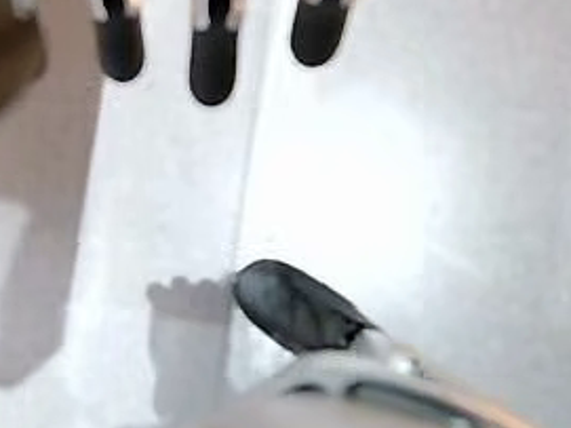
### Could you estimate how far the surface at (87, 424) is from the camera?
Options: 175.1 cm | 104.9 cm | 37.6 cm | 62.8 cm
62.8 cm

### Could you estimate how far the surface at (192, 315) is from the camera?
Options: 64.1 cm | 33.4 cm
64.1 cm

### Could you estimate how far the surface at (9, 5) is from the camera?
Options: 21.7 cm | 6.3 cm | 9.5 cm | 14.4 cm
6.3 cm

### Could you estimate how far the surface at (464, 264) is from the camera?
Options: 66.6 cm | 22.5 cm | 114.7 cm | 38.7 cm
66.6 cm

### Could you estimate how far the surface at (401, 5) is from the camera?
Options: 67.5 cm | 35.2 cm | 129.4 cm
67.5 cm

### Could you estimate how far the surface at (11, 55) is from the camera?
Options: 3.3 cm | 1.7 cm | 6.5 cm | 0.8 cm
6.5 cm

